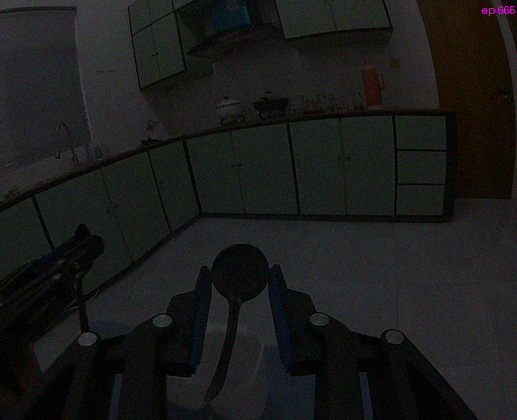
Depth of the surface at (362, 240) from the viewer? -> 4.9 ft
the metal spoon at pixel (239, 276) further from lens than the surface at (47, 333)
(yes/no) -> no
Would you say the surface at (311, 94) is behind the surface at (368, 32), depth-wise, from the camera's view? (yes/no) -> yes
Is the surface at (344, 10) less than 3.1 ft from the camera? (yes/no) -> no
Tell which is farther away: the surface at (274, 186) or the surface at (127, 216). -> the surface at (274, 186)
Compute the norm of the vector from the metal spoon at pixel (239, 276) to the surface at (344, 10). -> 6.1 ft
